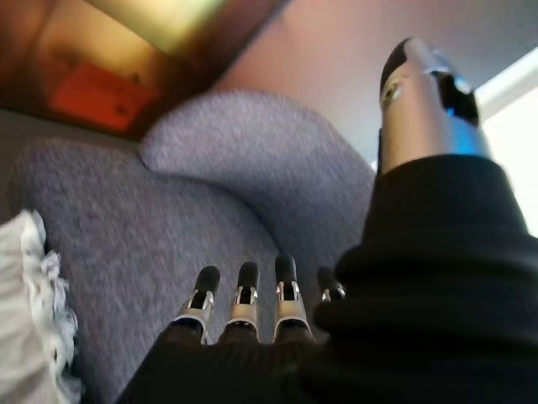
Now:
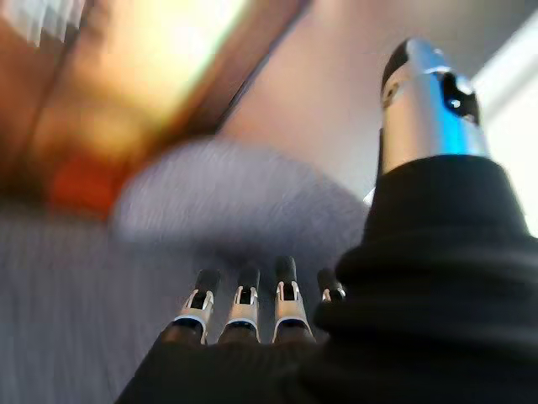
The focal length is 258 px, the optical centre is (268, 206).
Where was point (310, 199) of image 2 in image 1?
[323, 155]
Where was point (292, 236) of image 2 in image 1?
[300, 188]
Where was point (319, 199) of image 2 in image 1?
[331, 156]
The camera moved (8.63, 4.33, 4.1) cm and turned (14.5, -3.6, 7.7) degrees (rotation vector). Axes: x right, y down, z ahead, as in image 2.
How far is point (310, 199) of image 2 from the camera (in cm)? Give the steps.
In image 1: (323, 155)
Lens distortion: small
With the camera's turn undone = (323, 155) rotated by (-14.5, 3.6, -7.7) degrees = (336, 213)
Parallax in x = 336 - 310 = 26 px
Pixels from centre = 336 - 268 = 68 px
Depth = (focal length * move right - pixels from centre * move ahead) / parallax = (258 * 8.63 - 68 * 4.1) / 26 = (2226.54 - 278.8) / 26 = 1947.74 / 26 = 74.9 cm
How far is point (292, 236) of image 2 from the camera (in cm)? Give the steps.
In image 1: (300, 188)
Lens distortion: small
With the camera's turn undone = (300, 188) rotated by (-14.5, 3.6, -7.7) degrees = (319, 248)
Parallax in x = 319 - 292 = 27 px
Pixels from centre = 319 - 268 = 51 px
Depth = (focal length * move right - pixels from centre * move ahead) / parallax = (258 * 8.63 - 51 * 4.1) / 27 = (2226.54 - 209.1) / 27 = 2017.44 / 27 = 74.7 cm
